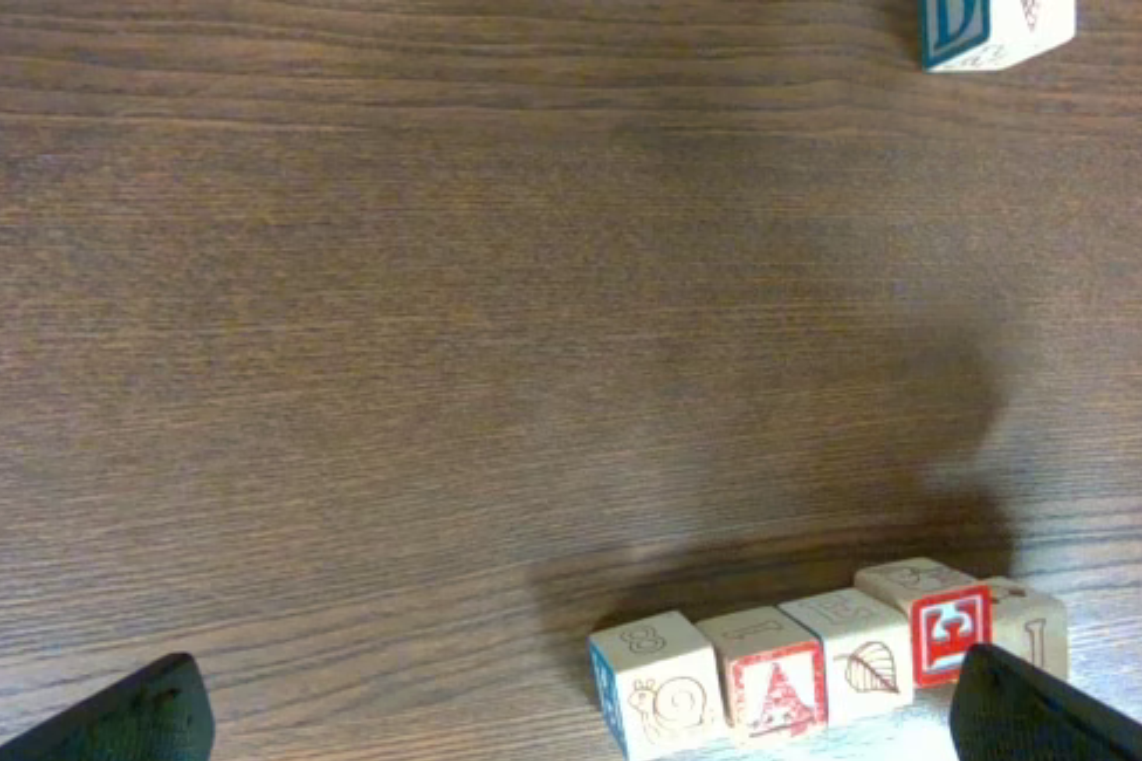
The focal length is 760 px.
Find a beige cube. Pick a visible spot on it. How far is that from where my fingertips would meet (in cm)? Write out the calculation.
Where the fingertips would meet: at (579, 692), depth: about 9.5 cm
Beige cube: at (857, 624), depth: about 23.8 cm
Ahead = object depth - fingertip depth = 23.8 - 9.5 = 14.3 cm
Right of the fingertips: about 8.6 cm
Down from the fingertips: about 2.9 cm
Distance = sqrt(ahead^2 + right^2 + down^2) = sqrt(14.3^2 + 8.6^2 + 2.9^2) = 16.9 cm
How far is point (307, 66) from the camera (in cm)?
20.5
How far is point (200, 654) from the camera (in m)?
0.215
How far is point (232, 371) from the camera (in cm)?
20.9
